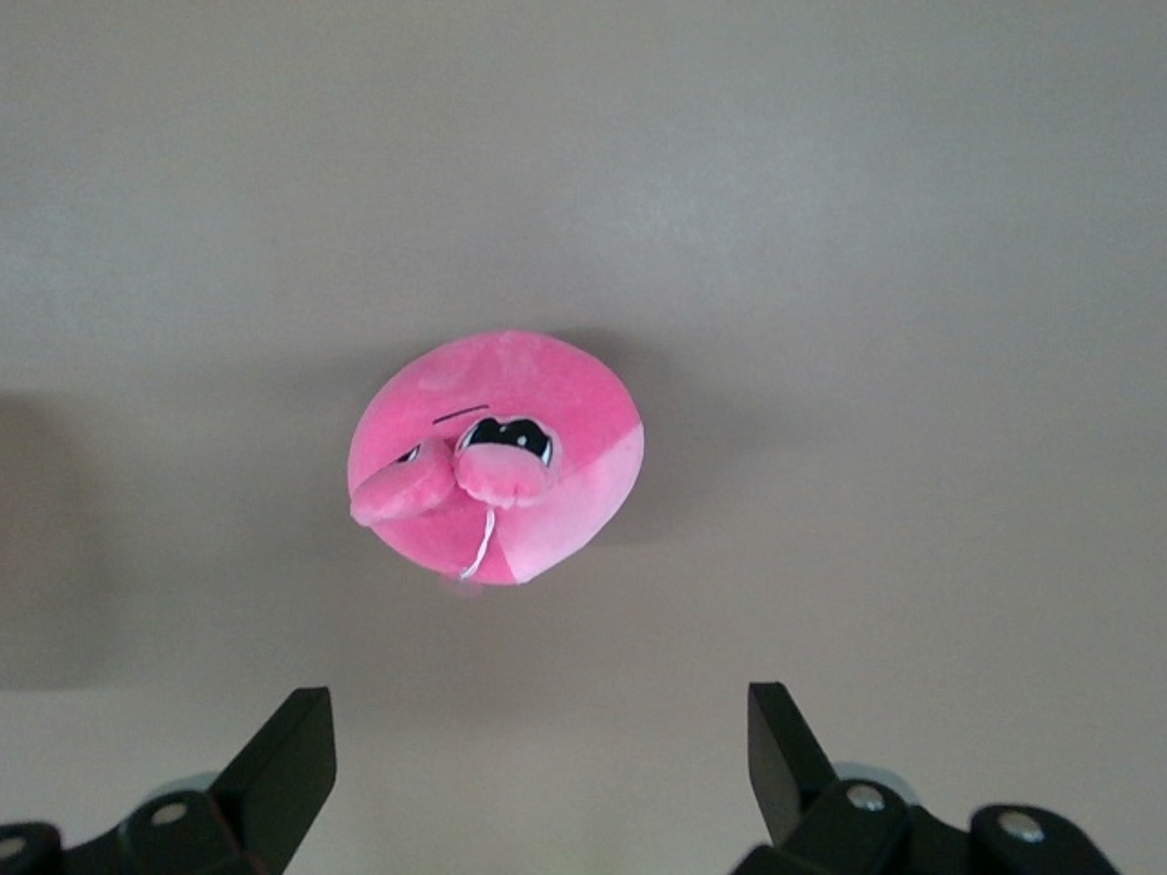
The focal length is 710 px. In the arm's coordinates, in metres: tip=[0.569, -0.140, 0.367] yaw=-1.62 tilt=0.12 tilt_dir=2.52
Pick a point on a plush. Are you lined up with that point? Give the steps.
Plush: pixel (496, 454)
Going straight down, the gripper lands at: (592, 448)
Gap right in the picture ~ -0.045 m
Gap up in the picture ~ 0.011 m
Picture right, in the arm's axes = (cos(yaw), sin(yaw)) = (cos(-1.62), sin(-1.62)) = (-0.049, -0.999)
Picture up, in the arm's axes = (-sin(yaw), cos(yaw)) = (0.999, -0.049)
Move = gap right * picture right + gap up * picture up = -0.045 * (-0.049, -0.999) + 0.011 * (0.999, -0.049) = (0.013, 0.044) m
Target = tip + move = (0.569, -0.140) + (0.013, 0.044) = (0.582, -0.096) m
Distance to move = sqrt(0.013**2 + 0.044**2) = 0.046 m
Lined up (within 0.02 m)? 0.046 >= 0.02, so no
